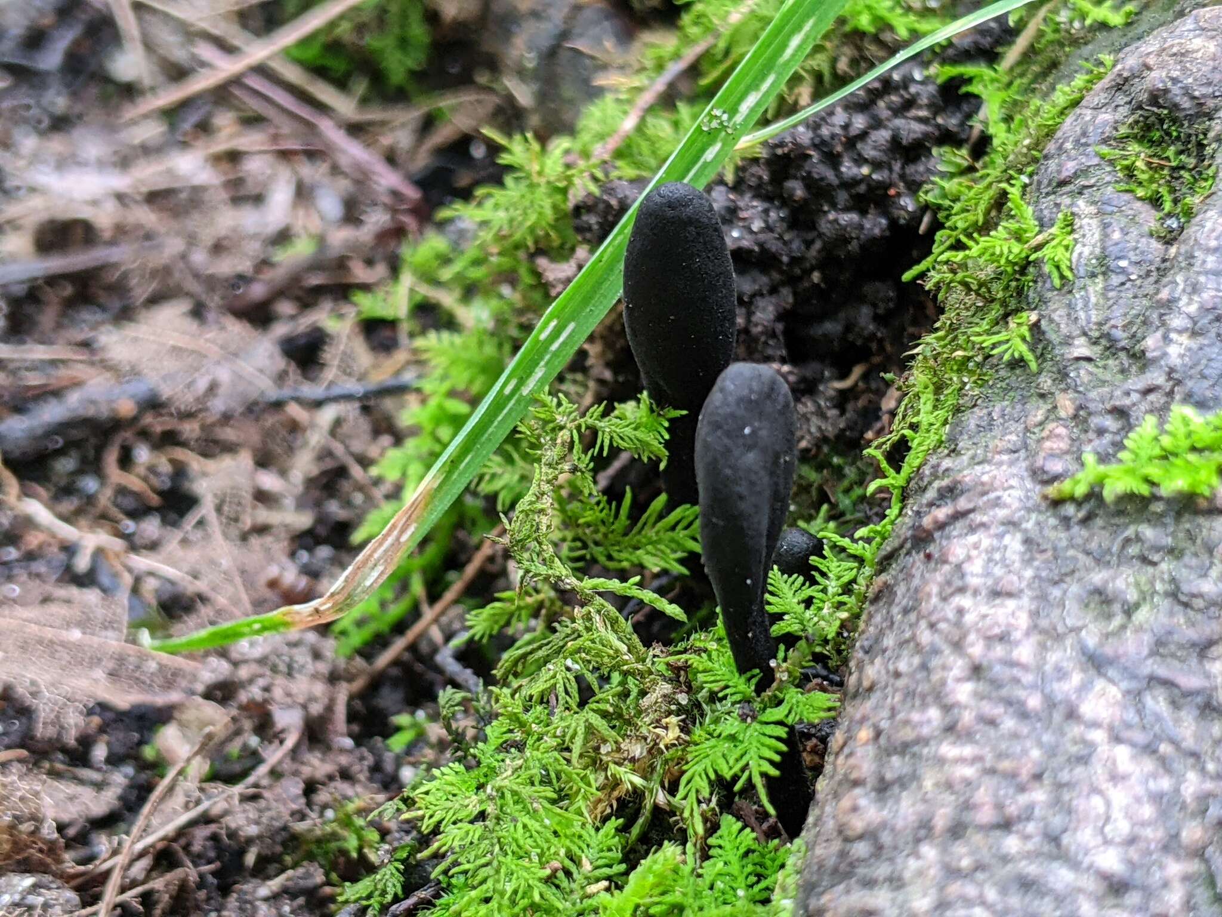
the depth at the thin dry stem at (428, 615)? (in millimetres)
160
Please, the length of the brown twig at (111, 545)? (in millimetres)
33
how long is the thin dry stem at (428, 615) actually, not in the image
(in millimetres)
28
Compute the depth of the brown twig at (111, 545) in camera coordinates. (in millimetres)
163
